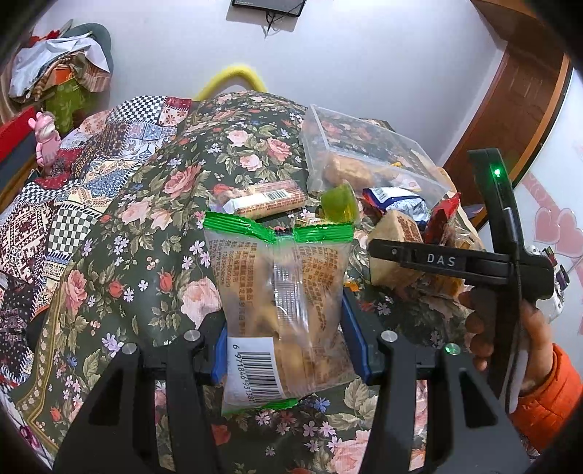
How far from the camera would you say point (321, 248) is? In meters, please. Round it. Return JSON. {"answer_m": 0.11}
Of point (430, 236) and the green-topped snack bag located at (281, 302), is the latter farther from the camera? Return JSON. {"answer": false}
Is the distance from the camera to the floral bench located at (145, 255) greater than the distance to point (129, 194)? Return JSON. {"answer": false}
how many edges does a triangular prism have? A triangular prism has 9 edges.
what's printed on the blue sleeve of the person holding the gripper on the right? The sleeve is orange-red, not blue.
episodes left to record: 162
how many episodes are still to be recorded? There are 162 episodes left to record.
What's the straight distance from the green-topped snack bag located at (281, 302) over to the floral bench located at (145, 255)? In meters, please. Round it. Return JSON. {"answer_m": 0.19}
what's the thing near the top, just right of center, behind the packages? It's a clear plastic storage bin.
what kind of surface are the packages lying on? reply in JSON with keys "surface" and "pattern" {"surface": "fabric", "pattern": "floral"}
